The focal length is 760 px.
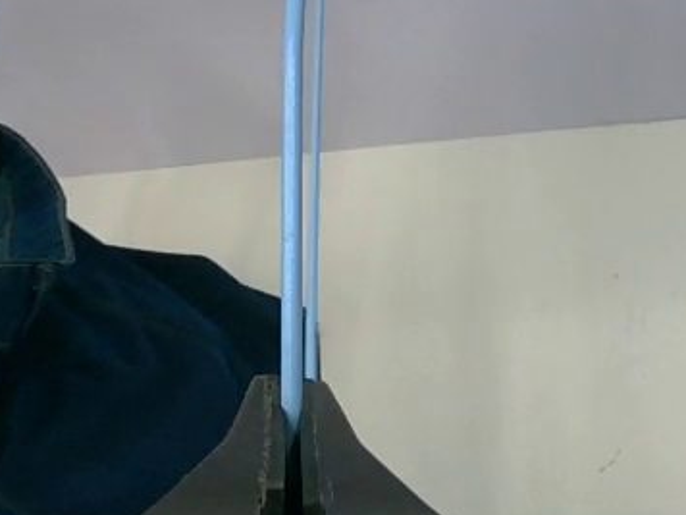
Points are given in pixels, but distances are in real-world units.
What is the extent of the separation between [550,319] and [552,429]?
4.45 inches

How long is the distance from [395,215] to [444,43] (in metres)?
0.185

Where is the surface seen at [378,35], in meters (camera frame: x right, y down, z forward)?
(0.036, -0.230, 0.804)

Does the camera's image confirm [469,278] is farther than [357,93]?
No

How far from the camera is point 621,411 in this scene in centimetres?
62.4

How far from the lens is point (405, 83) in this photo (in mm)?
847

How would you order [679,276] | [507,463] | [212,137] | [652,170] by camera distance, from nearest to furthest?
[507,463] → [679,276] → [652,170] → [212,137]

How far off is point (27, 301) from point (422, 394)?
41.8 centimetres

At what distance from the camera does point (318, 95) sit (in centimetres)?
86.0

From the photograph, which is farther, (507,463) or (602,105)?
(602,105)

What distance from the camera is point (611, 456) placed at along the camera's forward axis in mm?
602

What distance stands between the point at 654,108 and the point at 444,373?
378 mm

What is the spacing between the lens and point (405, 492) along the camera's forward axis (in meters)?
0.090

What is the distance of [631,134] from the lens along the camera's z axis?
830mm

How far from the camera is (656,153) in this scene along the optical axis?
0.804 metres

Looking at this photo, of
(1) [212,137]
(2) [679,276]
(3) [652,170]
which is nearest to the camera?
(2) [679,276]

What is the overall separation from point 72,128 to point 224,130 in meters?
0.209

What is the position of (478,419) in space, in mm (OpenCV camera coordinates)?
(116, 140, 649)

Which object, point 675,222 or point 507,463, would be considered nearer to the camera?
point 507,463

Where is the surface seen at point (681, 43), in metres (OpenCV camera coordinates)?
(0.329, -0.208, 0.763)

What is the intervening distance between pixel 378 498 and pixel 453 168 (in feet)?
2.615

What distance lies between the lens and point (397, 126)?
2.937 feet

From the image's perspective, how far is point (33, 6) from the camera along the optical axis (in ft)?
2.743
